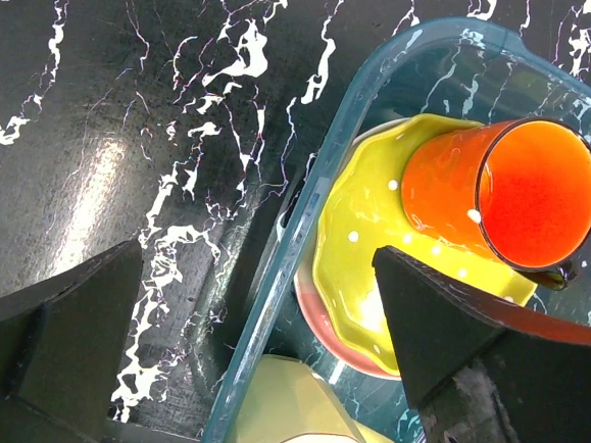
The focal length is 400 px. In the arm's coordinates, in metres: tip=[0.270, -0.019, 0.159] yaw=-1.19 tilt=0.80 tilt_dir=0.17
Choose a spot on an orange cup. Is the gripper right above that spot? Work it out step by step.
Orange cup: pixel (499, 190)
Going straight down, the gripper lands at: (219, 209)
Error right in the image: about 0.203 m
Error up in the image: about 0.018 m
Image right, in the arm's axes = (cos(yaw), sin(yaw)) = (cos(-1.19), sin(-1.19)) = (0.372, -0.928)
Image up, in the arm's axes = (-sin(yaw), cos(yaw)) = (0.928, 0.372)
Move = error right * image right + error up * image up = 0.203 * (0.372, -0.928) + 0.018 * (0.928, 0.372) = (0.092, -0.182) m
Target = tip + move = (0.270, -0.019) + (0.092, -0.182) = (0.362, -0.201) m
Distance to move = sqrt(0.092^2 + (-0.182)^2) = 0.204 m
Lined up (within 0.02 m)? 0.204 >= 0.02, so no
